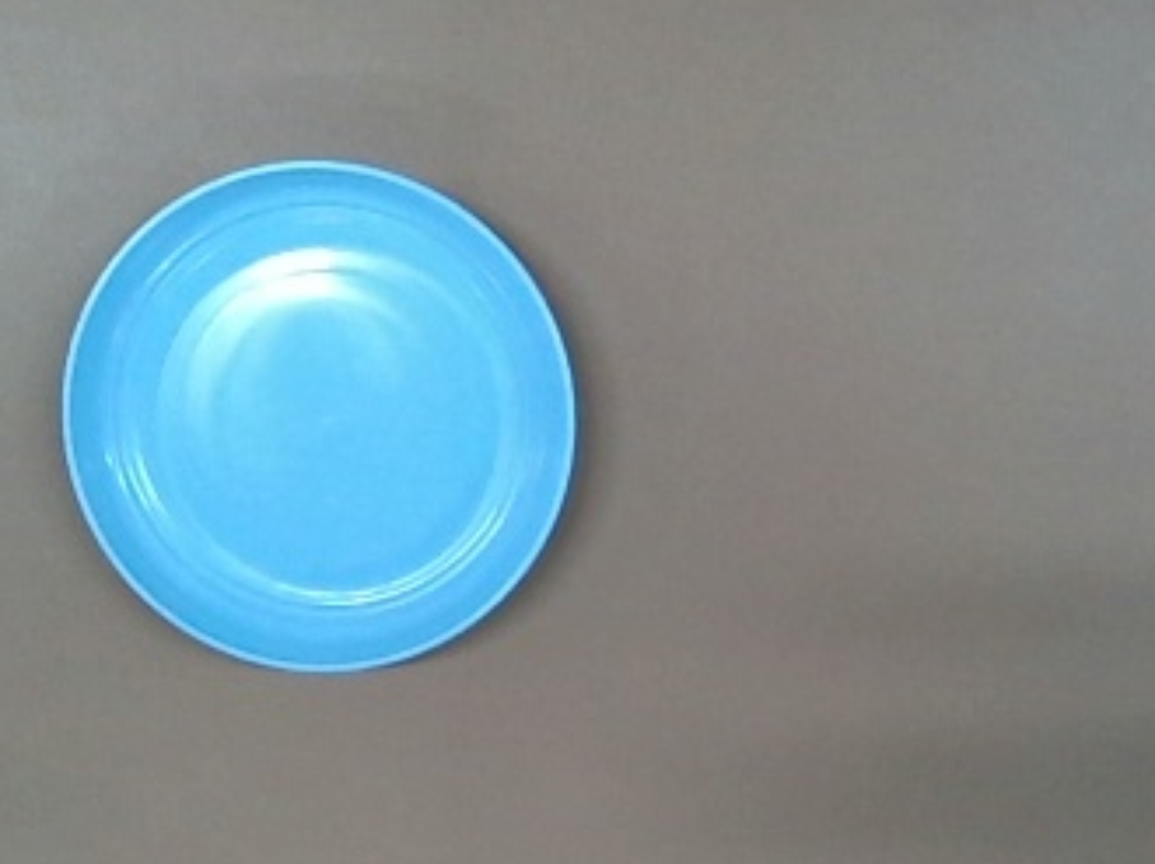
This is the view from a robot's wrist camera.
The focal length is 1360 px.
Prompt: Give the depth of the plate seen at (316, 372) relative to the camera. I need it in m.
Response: 0.537 m

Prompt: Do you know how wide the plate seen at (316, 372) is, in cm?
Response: 20.0 cm

